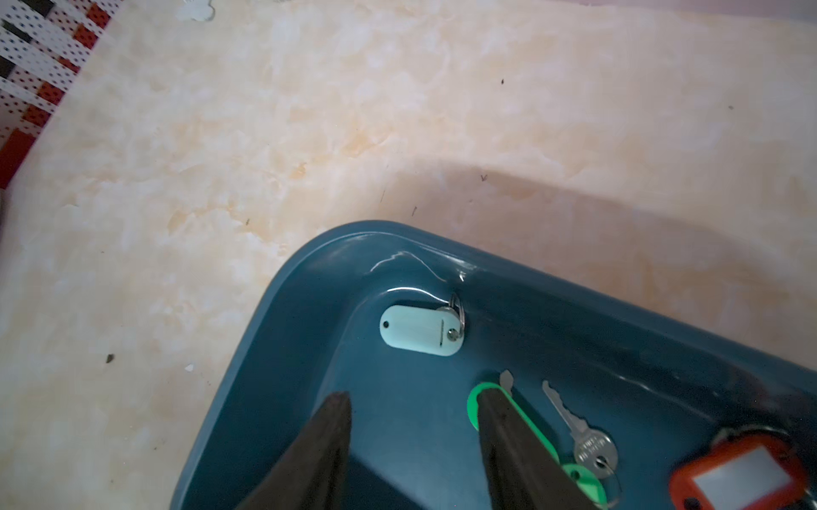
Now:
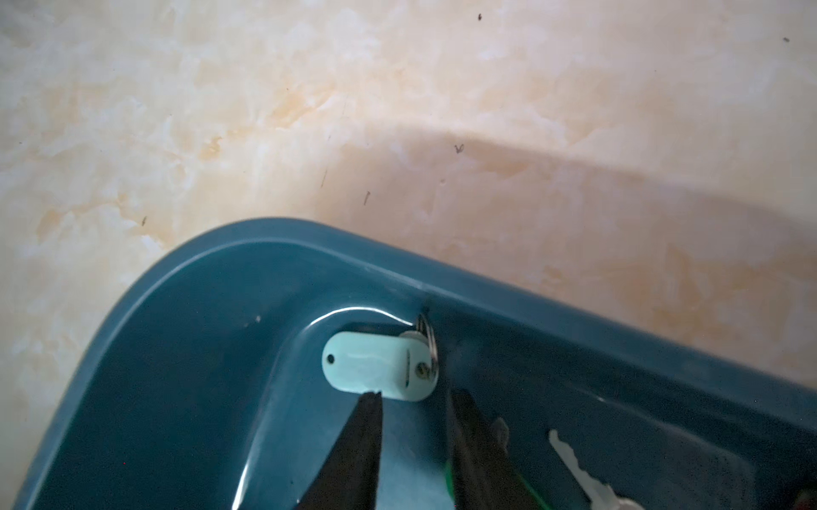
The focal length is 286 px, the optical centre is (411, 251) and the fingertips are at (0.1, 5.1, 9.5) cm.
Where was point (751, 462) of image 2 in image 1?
[686, 407]
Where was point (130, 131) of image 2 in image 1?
[238, 155]
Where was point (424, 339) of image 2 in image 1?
[455, 312]
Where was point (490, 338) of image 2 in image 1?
[505, 312]
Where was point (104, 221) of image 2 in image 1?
[218, 221]
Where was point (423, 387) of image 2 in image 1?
[452, 347]
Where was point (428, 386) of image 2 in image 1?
[456, 346]
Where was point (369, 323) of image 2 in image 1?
[413, 300]
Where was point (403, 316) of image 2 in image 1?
[439, 295]
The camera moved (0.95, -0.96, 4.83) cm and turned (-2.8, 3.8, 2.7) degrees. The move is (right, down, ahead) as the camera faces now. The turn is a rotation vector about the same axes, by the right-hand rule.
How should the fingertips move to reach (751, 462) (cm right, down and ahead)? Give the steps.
In image 1: (686, 407)
Lens distortion: small
Corrected for the turn = (686, 407) rotated by (2.8, -3.8, -2.7) degrees = (652, 369)
Shift in x = 652 - 751 = -99 px
Pixels from centre = 652 - 411 = 241 px
Depth = (focal length * move right - pixels from centre * move ahead) / shift = (286 * 0.95 - 241 * 4.83) / (-99) = (271.7 - 1164.03) / (-99) = -892.33 / (-99) = 9.0 cm
Right of the camera ≈ 10.7 cm
Down from the camera ≈ 6.2 cm
From the fingertips = (right, down, depth) - fingertips = (10.7, 6.2, 9.0) - (0.1, 5.1, 9.5) = (10.6, 1.1, -0.5) cm
Between the fingers? no
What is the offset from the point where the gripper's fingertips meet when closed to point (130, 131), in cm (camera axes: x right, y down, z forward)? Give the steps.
In image 1: (238, 155)
Lens distortion: small
Corrected for the turn = (238, 155) rotated by (2.8, -3.8, -2.7) degrees = (203, 144)
Shift in x = 203 - 130 = 73 px
Pixels from centre = 203 - 411 = -208 px
Depth = (focal length * move right - pixels from centre * move ahead) / shift = (286 * 0.95 - (-208) * 4.83) / 73 = (271.7 - (-1004.64)) / 73 = 1276.34 / 73 = 17.5 cm
Right of the camera ≈ -17.2 cm
Down from the camera ≈ -6.8 cm
From the fingertips = (right, down, depth) - fingertips = (-17.2, -6.8, 17.5) - (0.1, 5.1, 9.5) = (-17.3, -11.9, 8.0) cm
Between the fingers? no
